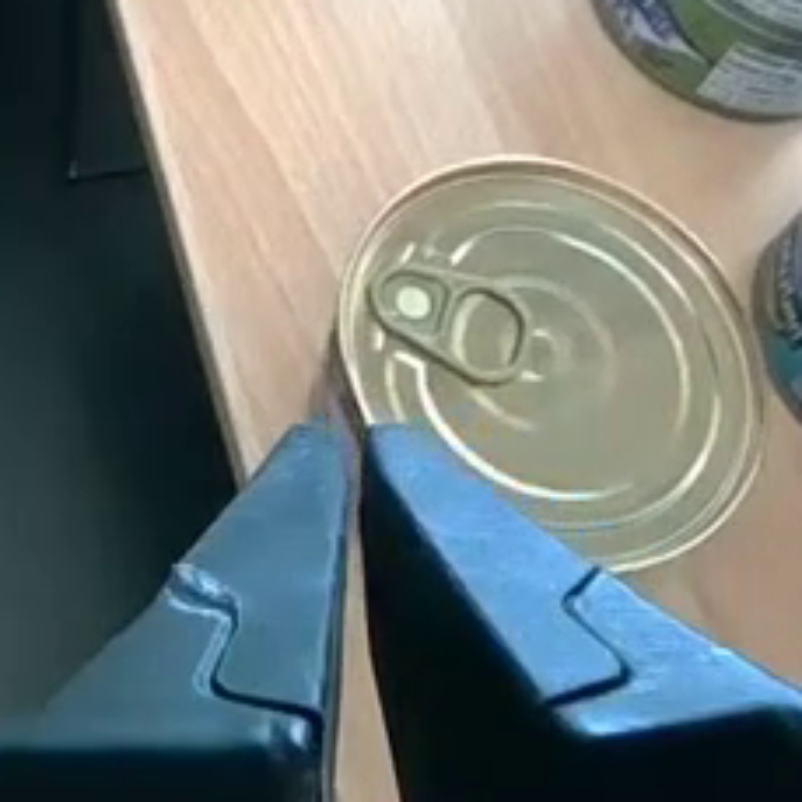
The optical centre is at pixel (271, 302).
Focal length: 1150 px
1. Roughly where is the gold pull-tab lid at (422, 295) relative to the camera, in centimeters? Use x right, y down, z forward for the axes and give x, y, z.
(3.1, 0.0, 22.6)
